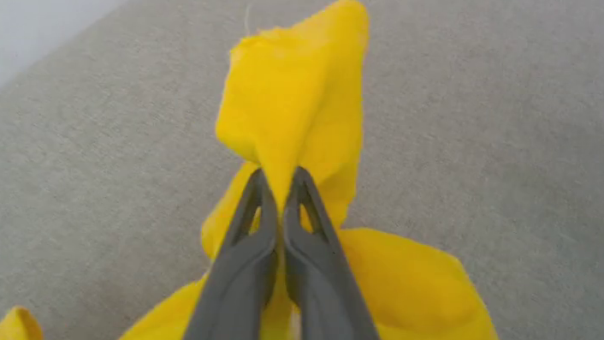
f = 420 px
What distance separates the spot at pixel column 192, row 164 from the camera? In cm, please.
Looking through the camera, the spot at pixel column 192, row 164 is about 25 centimeters away.
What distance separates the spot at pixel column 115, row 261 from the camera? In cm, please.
Looking through the camera, the spot at pixel column 115, row 261 is about 22 centimeters away.
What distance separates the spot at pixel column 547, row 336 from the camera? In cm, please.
Looking through the camera, the spot at pixel column 547, row 336 is about 20 centimeters away.
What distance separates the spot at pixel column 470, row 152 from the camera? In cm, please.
Looking through the camera, the spot at pixel column 470, row 152 is about 25 centimeters away.
